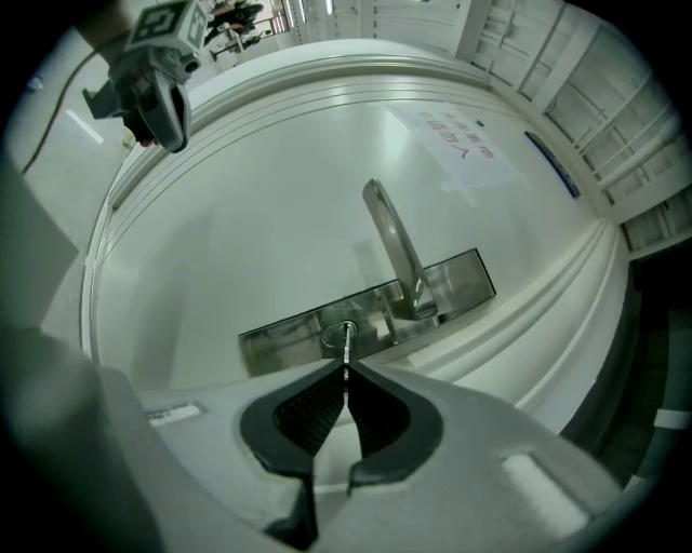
Q1. Give me the depth of the handle seen at (x=394, y=239). Measure in mm.
A1. 125

Q2. Would the spot at pixel (x=237, y=298) be more than 300mm from the camera in this shot? Yes or no?
A2. no

Q3. Estimate the real-world distance between the handle seen at (x=394, y=239) and the spot at pixel (x=267, y=279). Measure in mm.
A3. 155

Q4. In this picture, how far from the camera is the spot at pixel (x=397, y=170) in mm?
A4. 223

